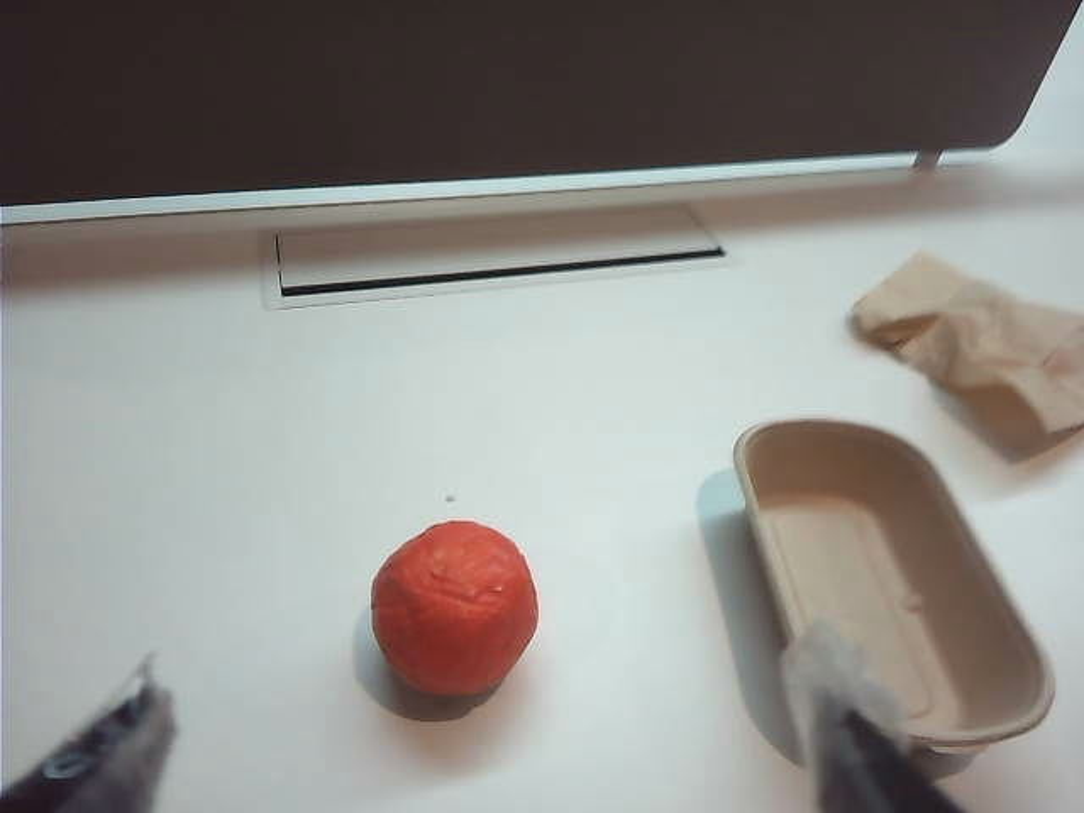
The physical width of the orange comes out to 7 centimeters.
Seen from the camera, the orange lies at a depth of 31 centimeters.
